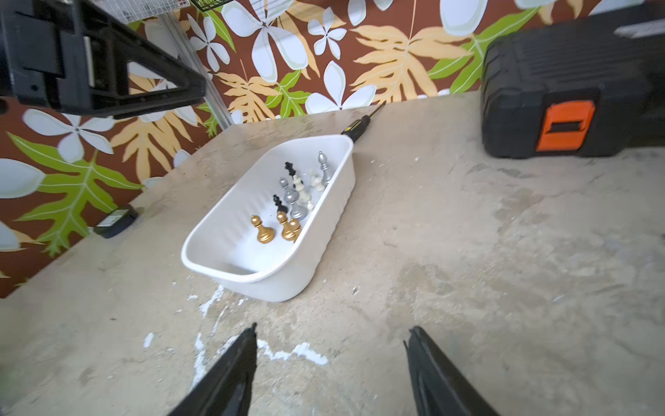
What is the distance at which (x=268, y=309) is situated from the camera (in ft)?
0.85

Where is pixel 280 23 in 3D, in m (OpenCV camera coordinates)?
(-0.126, -0.429, 0.584)

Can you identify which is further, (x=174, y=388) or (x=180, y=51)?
(x=180, y=51)

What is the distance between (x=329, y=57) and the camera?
588 mm

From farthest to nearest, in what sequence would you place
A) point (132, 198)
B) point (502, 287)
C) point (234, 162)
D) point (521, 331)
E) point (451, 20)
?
1. point (132, 198)
2. point (234, 162)
3. point (451, 20)
4. point (502, 287)
5. point (521, 331)

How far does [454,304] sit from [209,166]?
62.8cm

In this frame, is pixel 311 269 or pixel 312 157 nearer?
pixel 311 269

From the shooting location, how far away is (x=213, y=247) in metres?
0.31

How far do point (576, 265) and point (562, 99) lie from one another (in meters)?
0.16

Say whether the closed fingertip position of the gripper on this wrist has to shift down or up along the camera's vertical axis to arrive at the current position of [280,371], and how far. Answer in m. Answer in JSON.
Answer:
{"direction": "down", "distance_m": 0.087}

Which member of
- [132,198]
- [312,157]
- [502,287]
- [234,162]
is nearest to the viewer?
[502,287]

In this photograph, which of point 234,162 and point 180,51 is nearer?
point 234,162

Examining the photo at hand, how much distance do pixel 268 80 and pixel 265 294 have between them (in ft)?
2.15

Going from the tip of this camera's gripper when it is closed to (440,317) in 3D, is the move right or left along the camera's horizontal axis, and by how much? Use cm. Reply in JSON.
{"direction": "right", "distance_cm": 9.3}

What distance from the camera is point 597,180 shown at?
24.6cm

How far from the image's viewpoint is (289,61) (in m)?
0.64

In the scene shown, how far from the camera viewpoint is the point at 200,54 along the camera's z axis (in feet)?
2.46

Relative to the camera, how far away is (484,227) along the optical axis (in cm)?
24.7

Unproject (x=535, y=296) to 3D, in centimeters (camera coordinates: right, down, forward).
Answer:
(16.7, 6.8, 19.0)

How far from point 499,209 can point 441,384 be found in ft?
0.82

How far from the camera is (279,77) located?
2.240 ft

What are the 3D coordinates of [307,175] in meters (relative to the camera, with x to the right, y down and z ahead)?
(-0.042, -0.053, 0.421)

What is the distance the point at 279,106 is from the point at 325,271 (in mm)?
626

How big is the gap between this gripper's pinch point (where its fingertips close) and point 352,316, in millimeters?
138

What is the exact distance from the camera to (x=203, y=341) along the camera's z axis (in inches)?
10.06

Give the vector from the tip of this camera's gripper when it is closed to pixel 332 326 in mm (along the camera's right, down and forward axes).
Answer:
(1, 55, 128)

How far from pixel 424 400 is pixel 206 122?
0.95m
